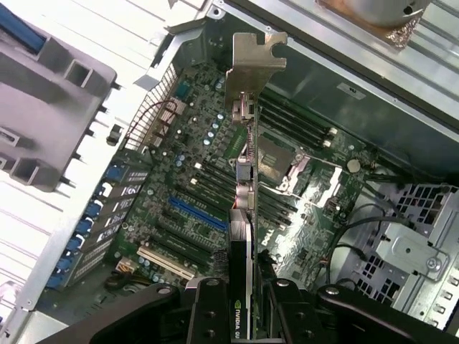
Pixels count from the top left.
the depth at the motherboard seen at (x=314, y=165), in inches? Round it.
16 inches.
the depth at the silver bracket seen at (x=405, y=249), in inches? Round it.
13 inches.
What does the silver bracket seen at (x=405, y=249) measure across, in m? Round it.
0.05 metres.
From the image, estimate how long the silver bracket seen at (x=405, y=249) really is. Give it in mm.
80 millimetres.
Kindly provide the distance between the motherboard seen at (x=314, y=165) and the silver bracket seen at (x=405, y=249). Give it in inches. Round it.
6 inches.
